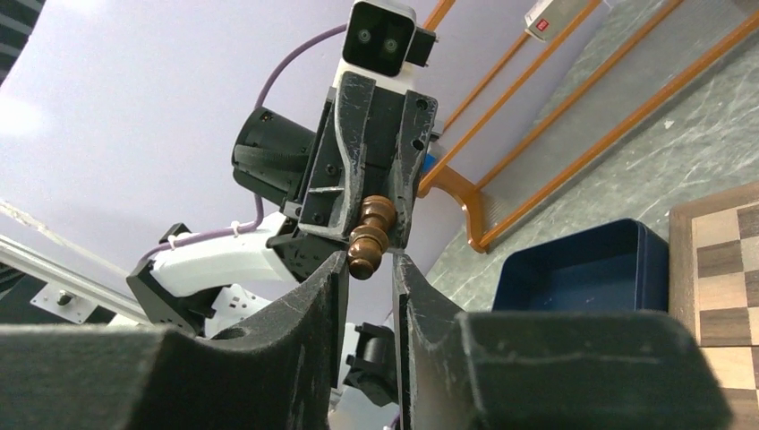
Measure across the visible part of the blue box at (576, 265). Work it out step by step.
Physical span ≈ 18.7 cm
Opposite edges: (503, 265), (668, 265)
Span in the image = 668 - 503 = 165 px
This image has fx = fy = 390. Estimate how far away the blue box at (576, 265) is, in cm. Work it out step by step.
Depth = focal length · physical span / span in the image = 390 · 18.7 / 165 = 44.2 cm
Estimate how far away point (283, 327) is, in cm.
7.7
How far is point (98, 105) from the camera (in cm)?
69.4
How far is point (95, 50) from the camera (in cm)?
67.2
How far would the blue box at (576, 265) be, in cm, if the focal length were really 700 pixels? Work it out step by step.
Depth = focal length · physical span / span in the image = 700 · 18.7 / 165 = 79.3 cm
